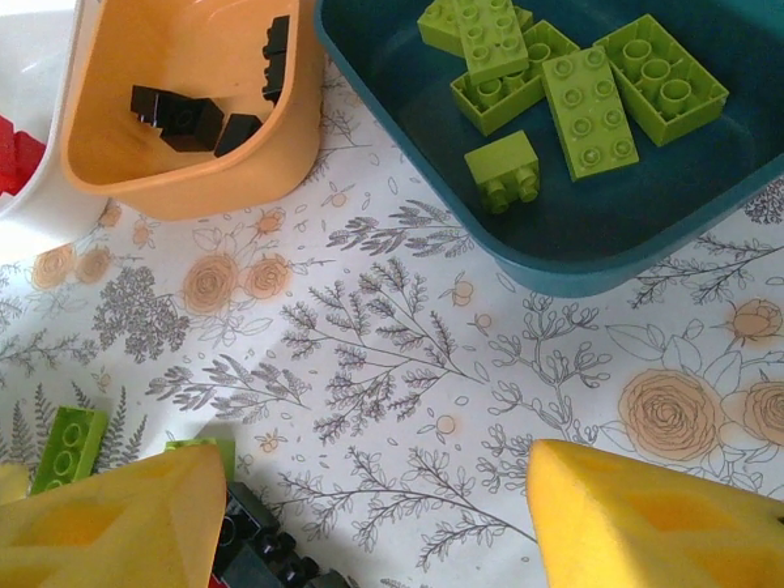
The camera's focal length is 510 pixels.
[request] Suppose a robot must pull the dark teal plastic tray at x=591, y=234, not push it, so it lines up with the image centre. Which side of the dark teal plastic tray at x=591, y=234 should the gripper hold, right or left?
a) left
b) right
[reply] a) left
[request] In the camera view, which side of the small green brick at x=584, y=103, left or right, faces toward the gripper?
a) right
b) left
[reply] b) left
